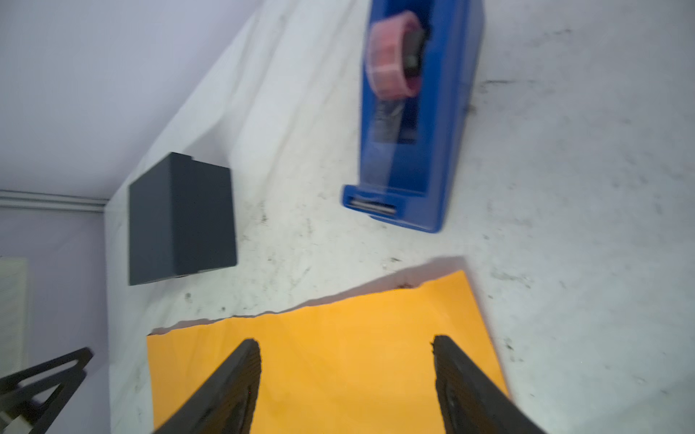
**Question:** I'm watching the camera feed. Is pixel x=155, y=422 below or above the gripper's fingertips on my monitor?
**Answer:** below

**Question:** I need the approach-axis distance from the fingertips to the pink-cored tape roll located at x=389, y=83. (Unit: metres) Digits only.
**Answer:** 0.093

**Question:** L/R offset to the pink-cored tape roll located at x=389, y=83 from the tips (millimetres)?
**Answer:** right by 28

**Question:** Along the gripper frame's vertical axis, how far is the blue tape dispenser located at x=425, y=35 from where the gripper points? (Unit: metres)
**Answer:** up by 0.107

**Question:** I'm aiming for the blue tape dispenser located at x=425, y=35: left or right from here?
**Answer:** right

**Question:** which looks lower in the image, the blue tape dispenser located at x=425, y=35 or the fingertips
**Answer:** the fingertips

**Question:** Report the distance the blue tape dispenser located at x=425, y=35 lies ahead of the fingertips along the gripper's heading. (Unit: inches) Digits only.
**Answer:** 3.8

